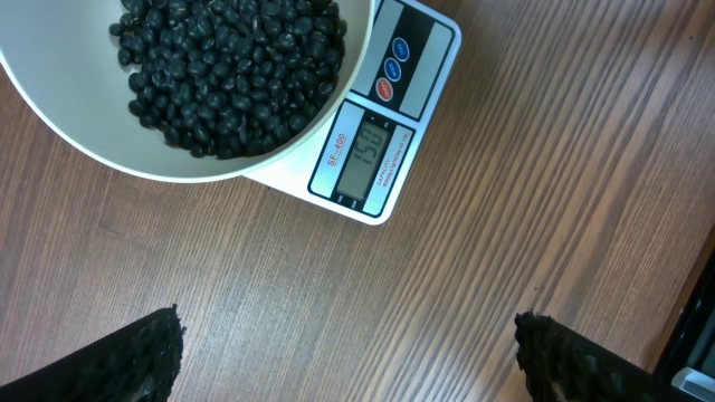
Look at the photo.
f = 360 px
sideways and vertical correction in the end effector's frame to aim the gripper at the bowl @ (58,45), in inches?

Shift 6.0 inches left and 2.5 inches up.

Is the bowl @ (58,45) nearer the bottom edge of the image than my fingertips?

Nope.

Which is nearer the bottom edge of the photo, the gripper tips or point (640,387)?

Point (640,387) is nearer the bottom of the photo than the gripper tips.

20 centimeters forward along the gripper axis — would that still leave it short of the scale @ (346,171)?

Nope

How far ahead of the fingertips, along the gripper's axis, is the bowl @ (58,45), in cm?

12.8 centimeters.

